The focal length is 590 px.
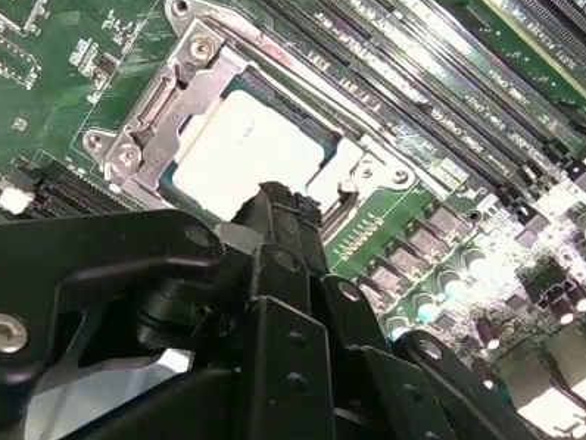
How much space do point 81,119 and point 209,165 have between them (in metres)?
0.048

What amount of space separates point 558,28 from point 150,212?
0.453 ft

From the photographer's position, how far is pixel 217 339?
10.7cm

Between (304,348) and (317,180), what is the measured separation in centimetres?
12.0

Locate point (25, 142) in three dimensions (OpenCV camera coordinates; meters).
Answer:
(-0.097, -0.028, 0.206)

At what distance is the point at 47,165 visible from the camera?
0.672ft

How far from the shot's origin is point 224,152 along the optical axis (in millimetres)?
199

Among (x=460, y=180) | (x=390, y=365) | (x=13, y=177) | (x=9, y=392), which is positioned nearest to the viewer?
(x=9, y=392)

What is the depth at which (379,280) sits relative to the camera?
22.6cm

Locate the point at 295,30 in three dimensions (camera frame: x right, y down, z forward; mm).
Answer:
(0, -59, 187)

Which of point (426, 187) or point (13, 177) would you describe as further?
point (426, 187)

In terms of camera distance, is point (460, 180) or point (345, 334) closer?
point (345, 334)

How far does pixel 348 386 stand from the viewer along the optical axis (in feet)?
0.333

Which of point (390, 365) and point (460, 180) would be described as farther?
point (460, 180)

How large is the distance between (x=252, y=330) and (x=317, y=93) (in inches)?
4.78

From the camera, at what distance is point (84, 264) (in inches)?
3.35

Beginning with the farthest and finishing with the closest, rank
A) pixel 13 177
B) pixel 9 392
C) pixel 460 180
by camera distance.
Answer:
pixel 460 180 > pixel 13 177 > pixel 9 392

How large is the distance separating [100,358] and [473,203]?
0.158 m

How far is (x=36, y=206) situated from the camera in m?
0.209

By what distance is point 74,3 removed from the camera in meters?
0.184

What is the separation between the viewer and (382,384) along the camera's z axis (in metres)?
0.093

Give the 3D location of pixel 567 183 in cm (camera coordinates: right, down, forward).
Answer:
(8.7, -1.1, 19.4)

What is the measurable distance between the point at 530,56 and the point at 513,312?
0.102m
